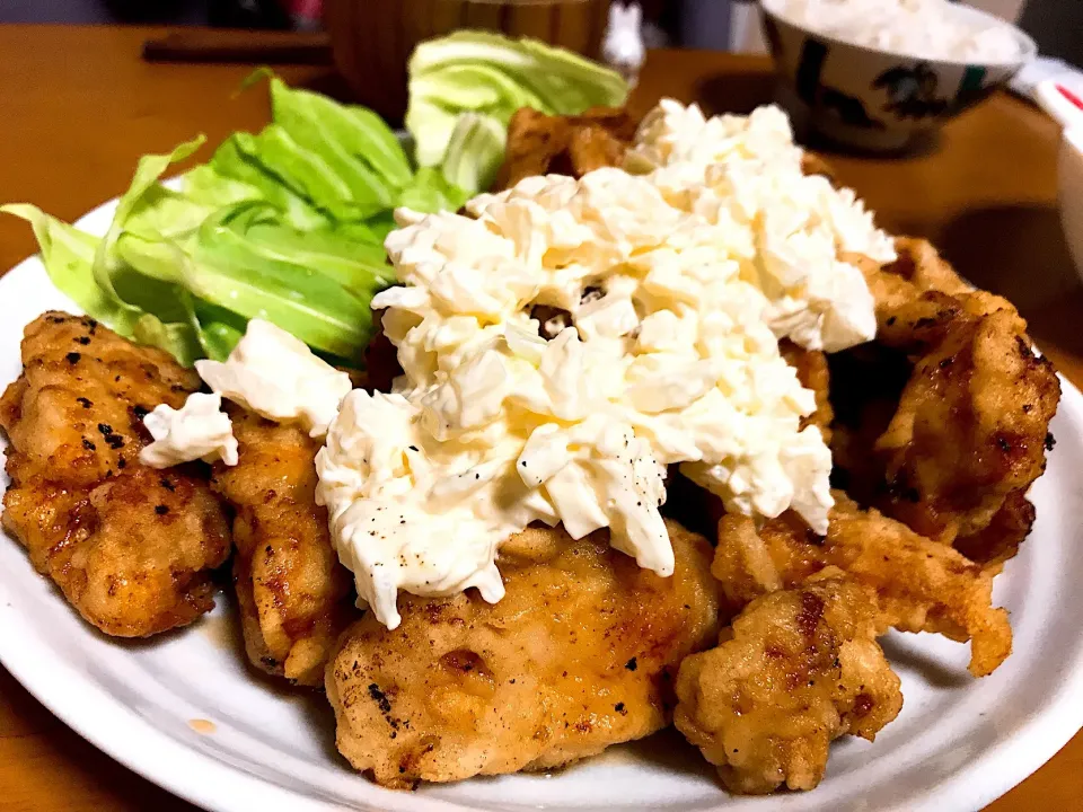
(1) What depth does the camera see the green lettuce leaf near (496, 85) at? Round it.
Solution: 15 inches
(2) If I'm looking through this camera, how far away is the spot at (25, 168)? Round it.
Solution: 15 inches
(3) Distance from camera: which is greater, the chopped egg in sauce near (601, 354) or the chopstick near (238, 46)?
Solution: the chopstick
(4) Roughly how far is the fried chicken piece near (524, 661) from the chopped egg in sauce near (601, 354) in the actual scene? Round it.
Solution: 2 inches
